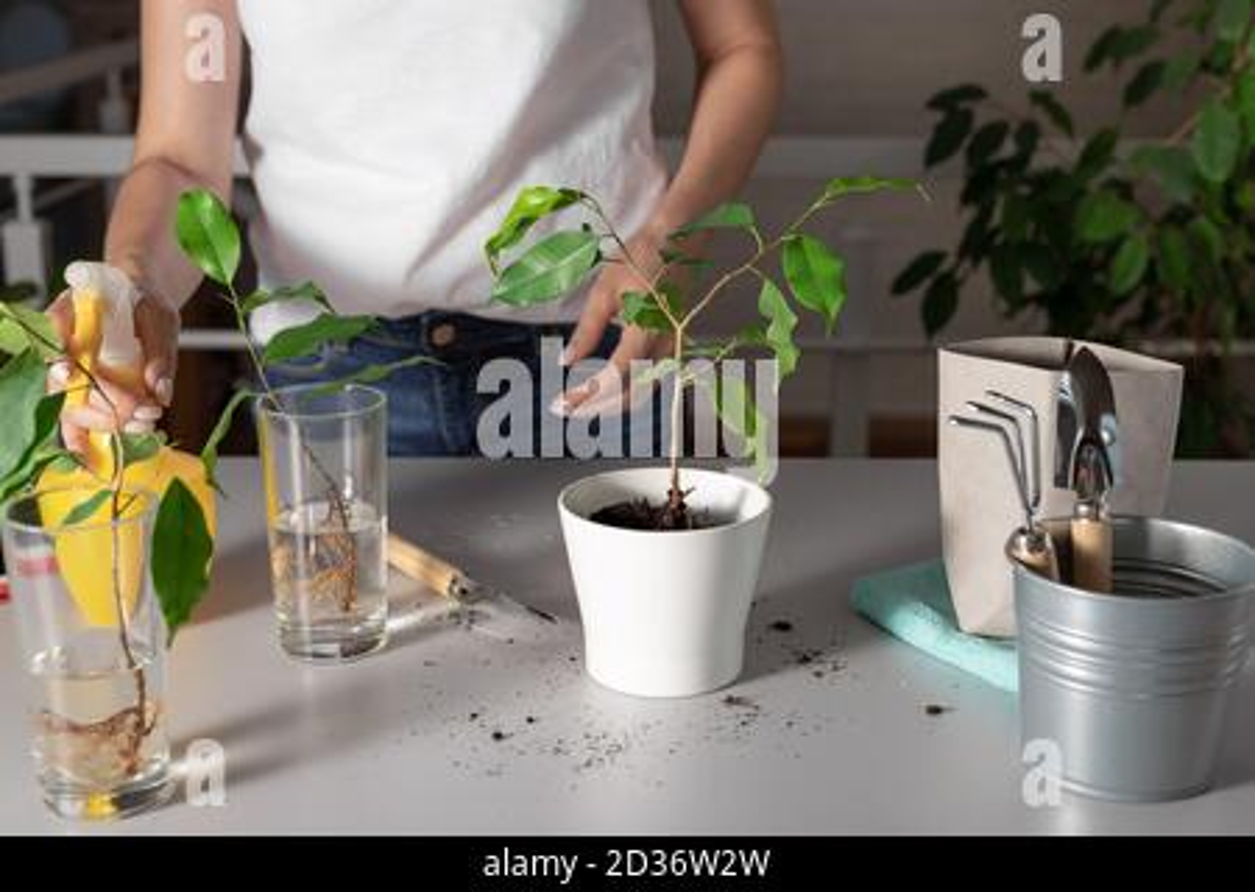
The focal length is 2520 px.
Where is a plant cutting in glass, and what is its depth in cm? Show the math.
Location: (299, 341)
Edges: (204, 190), (350, 614)
Apparent size = √((350 − 204)² + (614 − 190)²) = 448 px
Real size ≈ 24.8 cm
Distance from the camera = focal length × real size ÷ apparent size = 2520 × 24.8 ÷ 448 = 139.5 cm
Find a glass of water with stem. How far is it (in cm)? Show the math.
Location: (327, 517)
Edges: (322, 386), (333, 662)
Apparent size = √((333 − 322)² + (662 − 386)²) = 276 px
Real size ≈ 15.4 cm
Distance from the camera = focal length × real size ÷ apparent size = 2520 × 15.4 ÷ 276 = 140.6 cm
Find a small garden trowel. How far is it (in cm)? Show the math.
Location: (1089, 464)
Edges: (1083, 347), (1094, 589)
Apparent size = √((1094 − 1083)² + (589 − 347)²) = 242 px
Real size ≈ 12.2 cm
Distance from the camera = focal length × real size ÷ apparent size = 2520 × 12.2 ÷ 242 = 127.0 cm
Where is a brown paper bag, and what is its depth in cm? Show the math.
Location: (994, 480)
Edges: (946, 572), (1125, 352)
Apparent size = √((1125 − 946)² + (572 − 352)²) = 284 px
Real size ≈ 15.5 cm
Distance from the camera = focal length × real size ÷ apparent size = 2520 × 15.5 ÷ 284 = 137.5 cm
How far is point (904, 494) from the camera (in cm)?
167.2
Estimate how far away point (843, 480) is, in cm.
170.6
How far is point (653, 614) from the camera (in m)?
1.33
